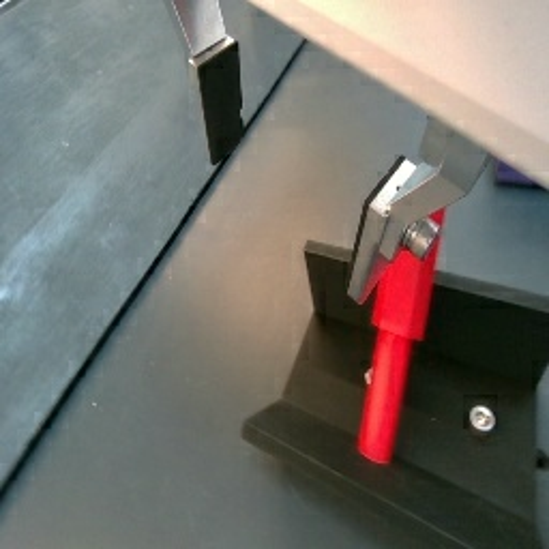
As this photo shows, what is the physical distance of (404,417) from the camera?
0.558 feet

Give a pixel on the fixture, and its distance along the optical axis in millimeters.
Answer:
[414, 429], 166 millimeters

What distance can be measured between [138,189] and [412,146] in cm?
24.3

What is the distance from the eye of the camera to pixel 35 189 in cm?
25.8

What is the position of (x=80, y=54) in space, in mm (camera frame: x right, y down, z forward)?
(-172, -151, 304)

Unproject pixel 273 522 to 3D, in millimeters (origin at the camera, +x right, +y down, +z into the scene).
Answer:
(2, 93, 166)

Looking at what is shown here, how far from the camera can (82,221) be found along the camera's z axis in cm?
26.7

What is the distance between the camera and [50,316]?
0.24 metres

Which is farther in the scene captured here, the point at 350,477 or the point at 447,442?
the point at 447,442

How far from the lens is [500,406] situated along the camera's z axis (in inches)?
6.37

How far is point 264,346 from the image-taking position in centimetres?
22.2

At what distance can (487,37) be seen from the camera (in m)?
0.06

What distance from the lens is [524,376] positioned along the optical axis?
0.531ft

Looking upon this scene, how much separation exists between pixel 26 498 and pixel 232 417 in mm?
135

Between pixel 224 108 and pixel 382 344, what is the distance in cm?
11.0

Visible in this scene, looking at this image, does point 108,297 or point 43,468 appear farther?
point 108,297

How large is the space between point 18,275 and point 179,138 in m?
0.16

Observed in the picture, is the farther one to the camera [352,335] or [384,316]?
[352,335]
